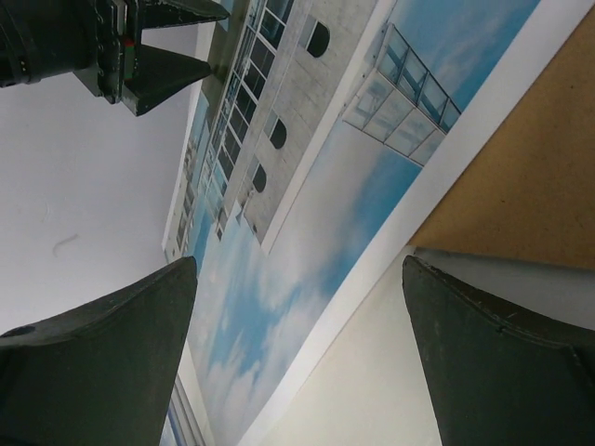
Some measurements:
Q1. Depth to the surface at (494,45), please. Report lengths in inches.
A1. 5.1 inches

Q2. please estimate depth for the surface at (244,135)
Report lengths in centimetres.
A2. 29.3 centimetres

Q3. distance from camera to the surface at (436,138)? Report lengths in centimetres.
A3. 15.0 centimetres

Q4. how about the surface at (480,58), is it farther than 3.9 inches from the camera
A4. yes

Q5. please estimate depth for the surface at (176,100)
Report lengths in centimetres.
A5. 43.9 centimetres

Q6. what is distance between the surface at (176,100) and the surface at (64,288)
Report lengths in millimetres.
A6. 279 millimetres

